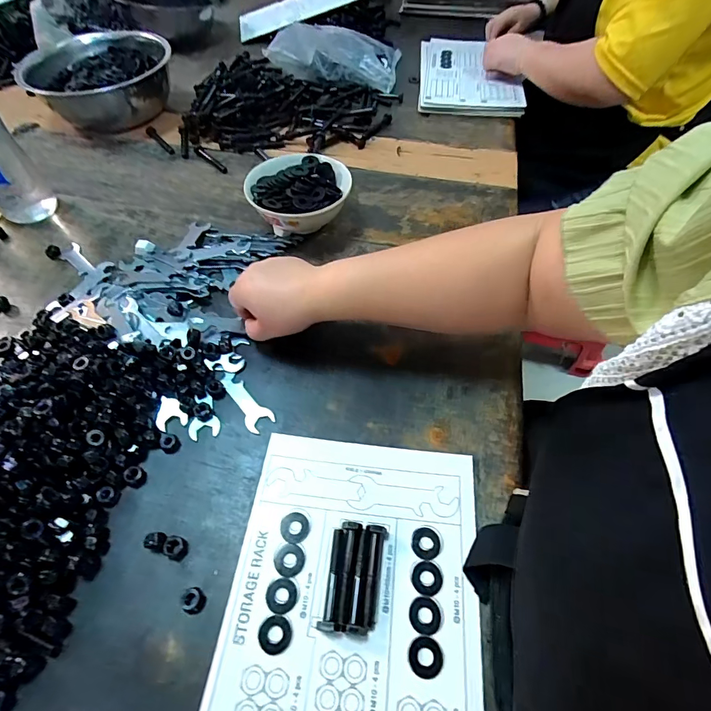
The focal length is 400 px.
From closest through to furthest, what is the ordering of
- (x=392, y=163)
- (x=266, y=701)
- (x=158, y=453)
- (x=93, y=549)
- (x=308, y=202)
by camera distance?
(x=266, y=701) → (x=93, y=549) → (x=158, y=453) → (x=308, y=202) → (x=392, y=163)

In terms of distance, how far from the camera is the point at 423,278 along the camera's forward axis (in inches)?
13.94

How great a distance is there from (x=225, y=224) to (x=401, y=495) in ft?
1.45

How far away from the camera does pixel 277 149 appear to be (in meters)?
0.69

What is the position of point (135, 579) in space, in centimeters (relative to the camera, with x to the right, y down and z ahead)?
(-17.7, 18.1, 32.2)

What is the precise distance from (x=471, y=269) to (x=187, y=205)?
462 millimetres

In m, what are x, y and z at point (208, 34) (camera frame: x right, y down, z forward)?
(-0.379, -0.827, 1.030)

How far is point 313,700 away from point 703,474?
0.28 m

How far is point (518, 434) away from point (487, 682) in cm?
20.0

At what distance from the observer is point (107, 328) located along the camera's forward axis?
16.94 inches

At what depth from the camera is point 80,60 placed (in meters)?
0.75

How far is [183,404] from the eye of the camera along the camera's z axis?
40.1 centimetres

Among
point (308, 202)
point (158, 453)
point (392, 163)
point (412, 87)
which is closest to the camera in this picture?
point (158, 453)

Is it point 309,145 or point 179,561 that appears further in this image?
point 309,145

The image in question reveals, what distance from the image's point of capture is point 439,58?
90.5 cm

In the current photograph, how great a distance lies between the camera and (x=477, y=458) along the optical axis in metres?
0.38

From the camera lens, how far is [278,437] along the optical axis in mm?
384

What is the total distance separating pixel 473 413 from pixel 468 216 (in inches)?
12.94

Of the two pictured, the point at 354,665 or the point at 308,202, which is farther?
the point at 308,202

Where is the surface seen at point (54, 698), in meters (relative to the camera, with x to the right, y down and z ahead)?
(-0.212, 0.242, 0.282)

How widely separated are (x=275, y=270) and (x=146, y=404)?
18.1cm

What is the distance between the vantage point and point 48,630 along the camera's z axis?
0.29 m

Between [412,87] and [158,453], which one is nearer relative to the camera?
[158,453]
